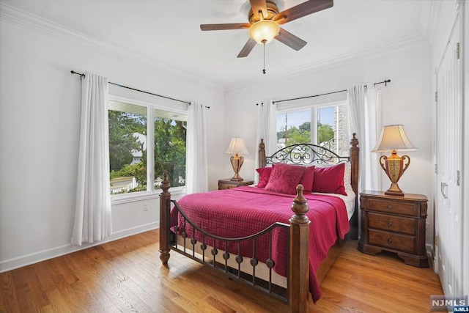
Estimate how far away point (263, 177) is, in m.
3.459
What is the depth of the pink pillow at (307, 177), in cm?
293.8
